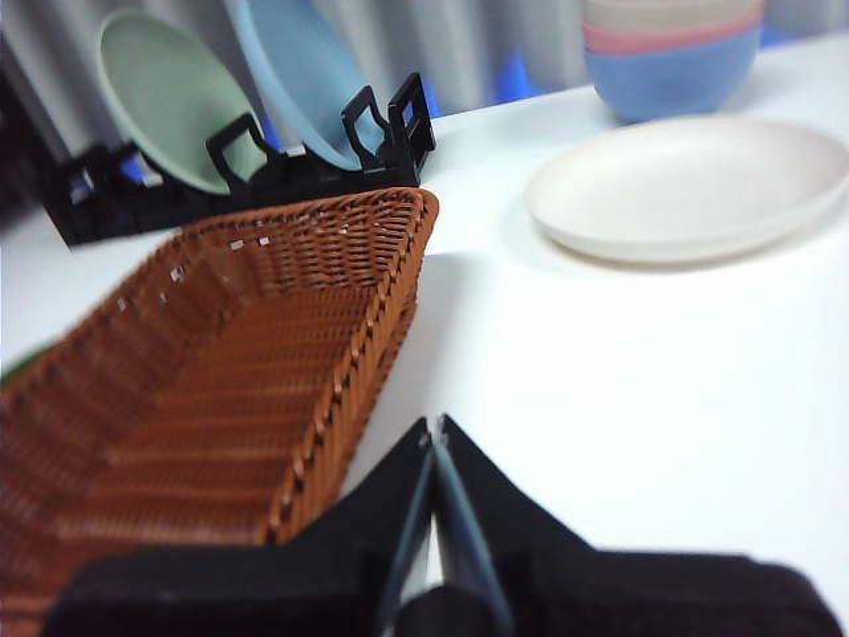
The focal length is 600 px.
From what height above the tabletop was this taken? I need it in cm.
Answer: 19
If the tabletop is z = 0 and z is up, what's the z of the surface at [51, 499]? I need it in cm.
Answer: 2
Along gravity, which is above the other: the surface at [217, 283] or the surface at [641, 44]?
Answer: surface at [641, 44]
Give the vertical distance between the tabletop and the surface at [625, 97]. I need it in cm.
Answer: 3
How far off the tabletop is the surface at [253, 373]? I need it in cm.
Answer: 0
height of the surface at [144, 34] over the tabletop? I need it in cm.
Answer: 17
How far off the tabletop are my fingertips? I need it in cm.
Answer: 10
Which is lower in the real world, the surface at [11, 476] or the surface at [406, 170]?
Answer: surface at [406, 170]
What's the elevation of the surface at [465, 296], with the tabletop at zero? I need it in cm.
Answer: 0
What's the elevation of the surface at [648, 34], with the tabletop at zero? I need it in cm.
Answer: 9
